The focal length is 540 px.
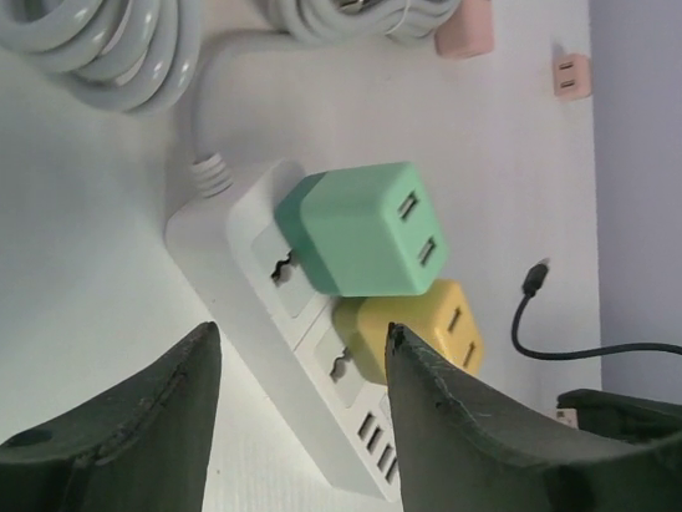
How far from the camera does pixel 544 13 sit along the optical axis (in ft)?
1.817

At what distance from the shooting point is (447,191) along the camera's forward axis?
36.3cm

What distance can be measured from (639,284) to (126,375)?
2.304 ft

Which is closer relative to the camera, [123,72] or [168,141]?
[123,72]

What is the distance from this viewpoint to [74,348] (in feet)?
0.510

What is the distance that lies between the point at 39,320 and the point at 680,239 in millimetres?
735

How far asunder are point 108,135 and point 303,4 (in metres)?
0.093

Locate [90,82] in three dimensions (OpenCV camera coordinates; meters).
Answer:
(-0.072, -0.049, 0.149)

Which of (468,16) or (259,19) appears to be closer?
(259,19)

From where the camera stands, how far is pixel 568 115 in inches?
23.87

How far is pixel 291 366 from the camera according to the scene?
0.648ft

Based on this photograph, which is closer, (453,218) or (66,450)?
(66,450)

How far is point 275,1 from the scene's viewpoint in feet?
0.697

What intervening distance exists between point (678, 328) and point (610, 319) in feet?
0.249

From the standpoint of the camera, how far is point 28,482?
0.044 meters

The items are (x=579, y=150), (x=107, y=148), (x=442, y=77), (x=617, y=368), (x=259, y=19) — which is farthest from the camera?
(x=617, y=368)

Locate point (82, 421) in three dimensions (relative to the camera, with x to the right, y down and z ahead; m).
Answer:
(-0.040, 0.025, 0.078)

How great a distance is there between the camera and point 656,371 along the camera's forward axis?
69.6cm

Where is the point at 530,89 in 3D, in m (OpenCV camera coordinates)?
(0.174, -0.153, 0.508)

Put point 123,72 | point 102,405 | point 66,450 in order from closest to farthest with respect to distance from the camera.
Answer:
1. point 66,450
2. point 102,405
3. point 123,72

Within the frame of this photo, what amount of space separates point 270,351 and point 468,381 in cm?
10.8

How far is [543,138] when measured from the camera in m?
0.534

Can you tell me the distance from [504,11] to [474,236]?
20.8cm
